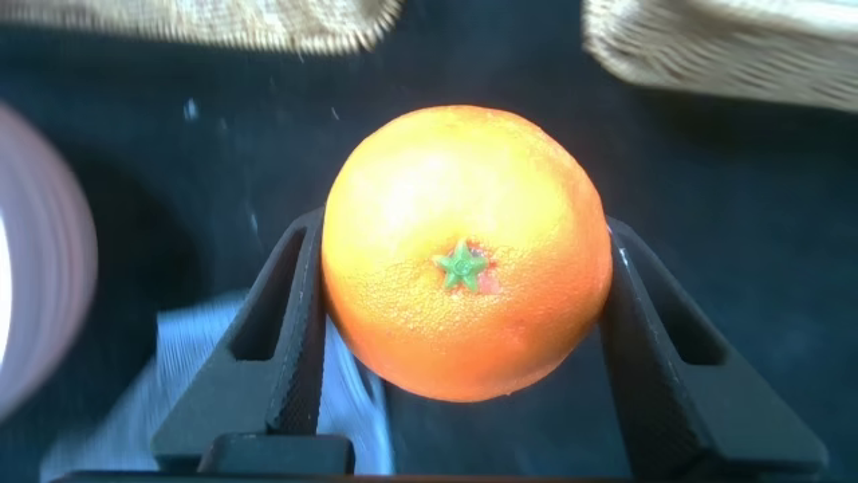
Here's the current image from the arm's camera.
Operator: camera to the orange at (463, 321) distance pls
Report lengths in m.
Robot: 0.092 meters.
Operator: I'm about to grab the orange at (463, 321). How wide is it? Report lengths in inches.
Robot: 2.7 inches.
